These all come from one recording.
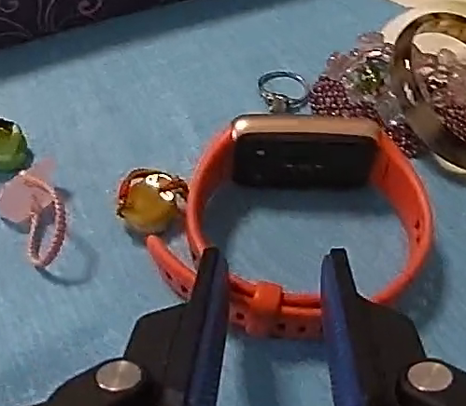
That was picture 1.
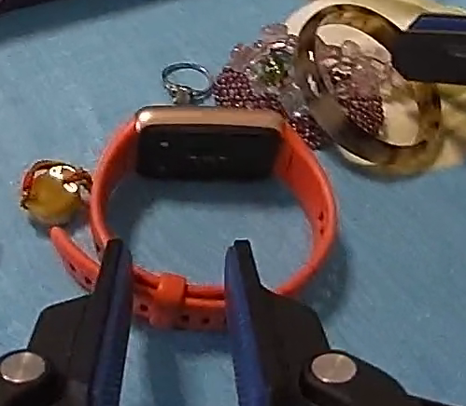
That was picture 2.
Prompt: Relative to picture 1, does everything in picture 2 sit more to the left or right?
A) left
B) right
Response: A

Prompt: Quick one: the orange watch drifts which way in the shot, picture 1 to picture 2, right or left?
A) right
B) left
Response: B

